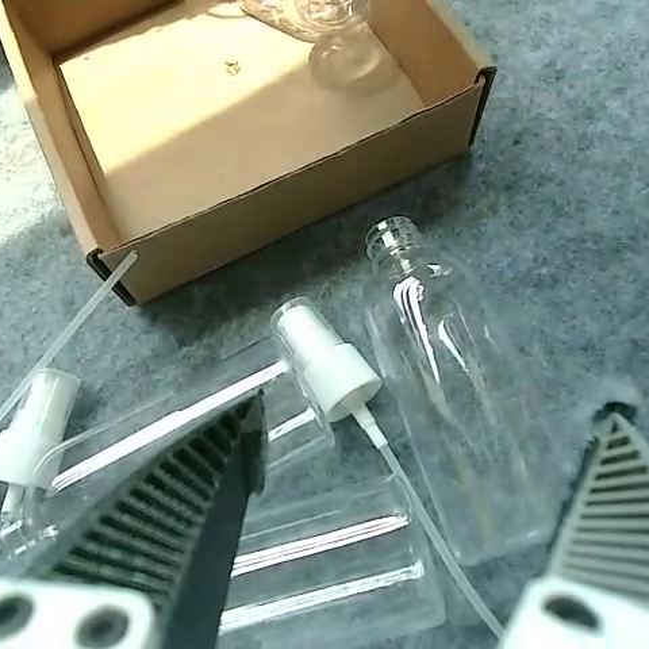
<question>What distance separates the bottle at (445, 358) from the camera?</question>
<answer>I'd estimate 21.4cm.</answer>
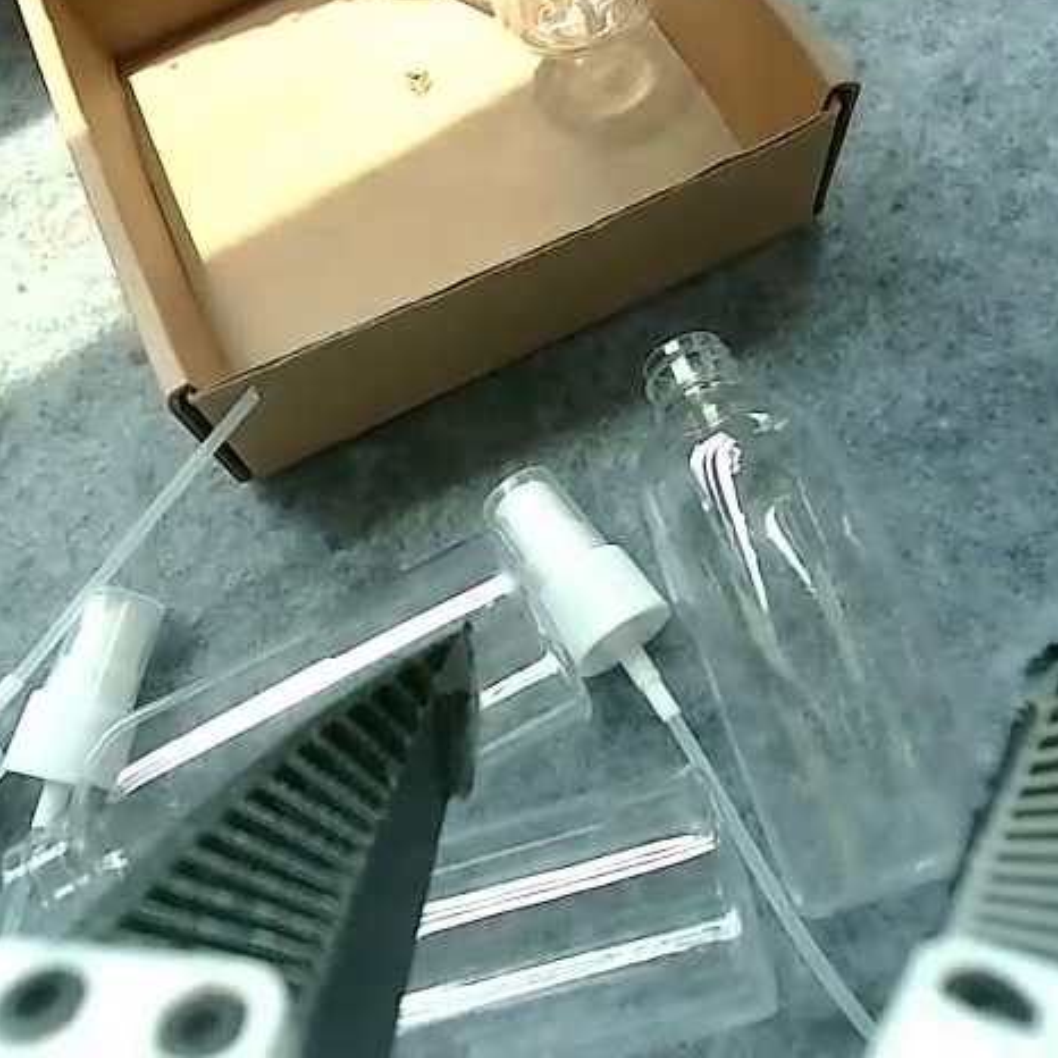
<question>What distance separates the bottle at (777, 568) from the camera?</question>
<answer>I'd estimate 21.4cm.</answer>
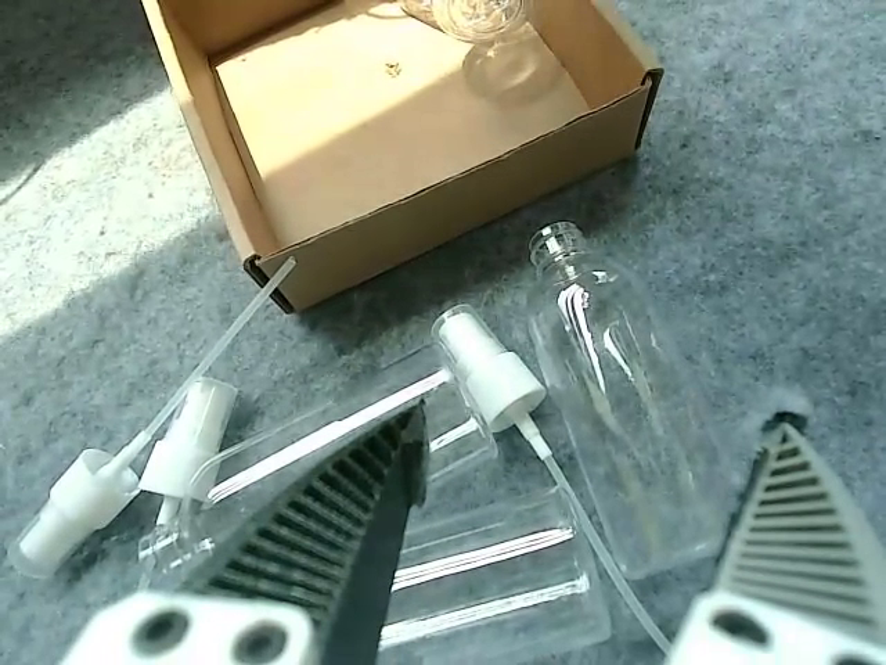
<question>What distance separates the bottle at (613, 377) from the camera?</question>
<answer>I'd estimate 21.3cm.</answer>
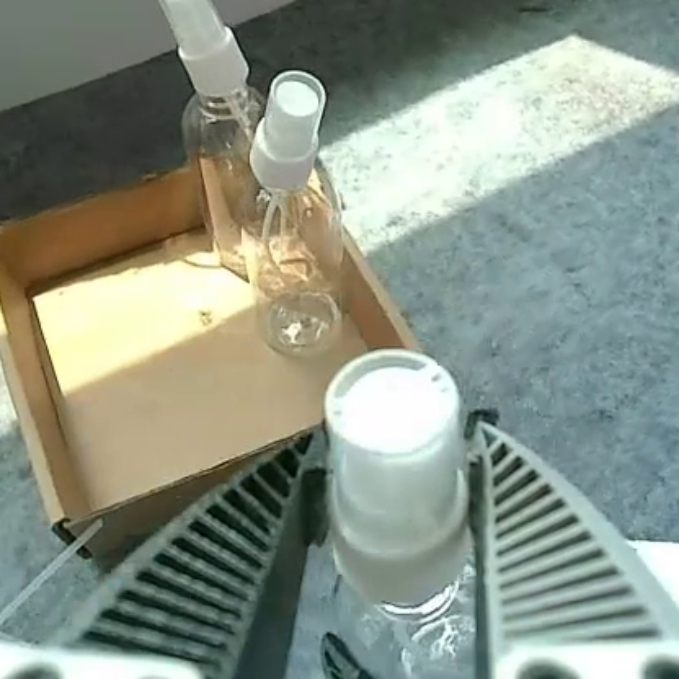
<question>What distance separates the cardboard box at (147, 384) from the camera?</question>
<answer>I'd estimate 33.5cm.</answer>
